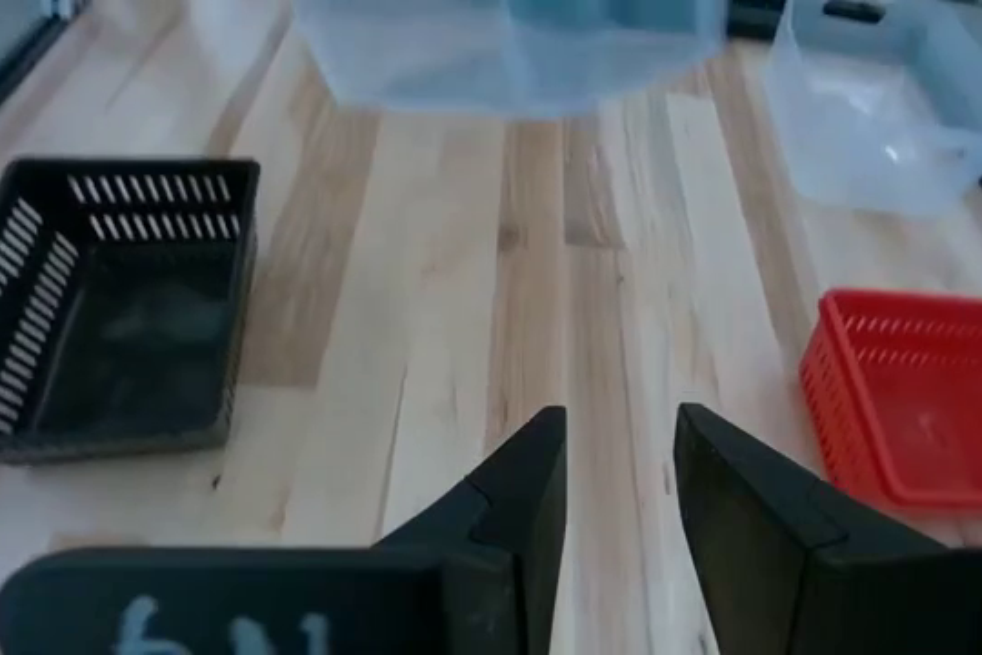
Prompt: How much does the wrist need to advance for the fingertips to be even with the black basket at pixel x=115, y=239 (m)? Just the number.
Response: 0.228

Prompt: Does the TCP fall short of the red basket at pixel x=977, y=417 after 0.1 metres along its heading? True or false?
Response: true

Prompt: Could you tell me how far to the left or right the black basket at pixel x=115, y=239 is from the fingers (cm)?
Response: left 26.3

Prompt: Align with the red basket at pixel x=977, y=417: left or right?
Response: right

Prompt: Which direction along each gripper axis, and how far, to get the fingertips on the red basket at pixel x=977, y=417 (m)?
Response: right 0.234, down 0.114, forward 0.217

